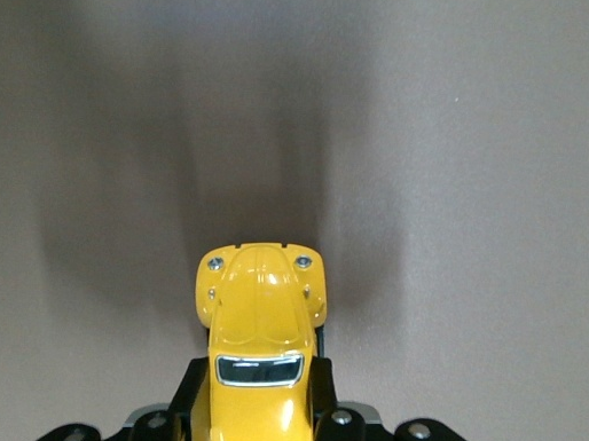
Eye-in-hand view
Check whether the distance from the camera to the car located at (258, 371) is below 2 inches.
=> No
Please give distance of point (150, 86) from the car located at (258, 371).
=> Approx. 4.2 inches
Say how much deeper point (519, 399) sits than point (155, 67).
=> Approx. 1.0 inches
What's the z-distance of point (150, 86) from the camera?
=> Approx. 6.3 inches
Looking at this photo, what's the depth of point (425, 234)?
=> Approx. 6.7 inches
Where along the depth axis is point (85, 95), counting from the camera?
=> Approx. 6.3 inches
